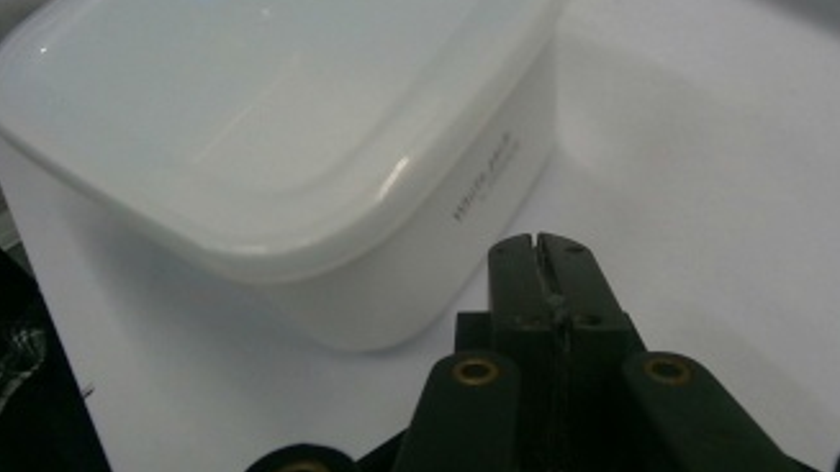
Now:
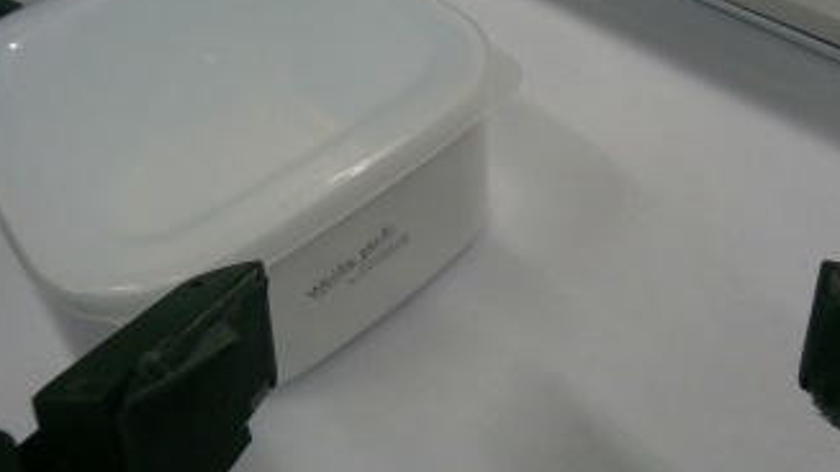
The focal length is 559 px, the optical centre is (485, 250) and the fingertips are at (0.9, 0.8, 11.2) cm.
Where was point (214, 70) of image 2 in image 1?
[275, 23]
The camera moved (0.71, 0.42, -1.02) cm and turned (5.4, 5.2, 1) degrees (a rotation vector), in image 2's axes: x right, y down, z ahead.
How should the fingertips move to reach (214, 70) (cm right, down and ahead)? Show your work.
Same point in image 1: (275, 23)
Lens distortion: small
With the camera's turn undone = (275, 23) rotated by (-5.4, -5.2, -1) degrees = (220, 79)
Parallax in y = 79 - 70 = 9 px, too small to triangulate
Depth ≈ 13.9 cm
Right of the camera = (x - centre x) * depth / focal length = (214 - 485) * 13.9 / 559 = -6.7 cm
Down from the camera = (y - centre y) * depth / focal length = (70 - 250) * 13.9 / 559 = -4.5 cm
From the fingertips = (right, down, depth) - fingertips = (-6.7, -4.5, 13.9) - (0.9, 0.8, 11.2) = (-7.6, -5.3, 2.7) cm
Would closing now pinch that exact spot? no
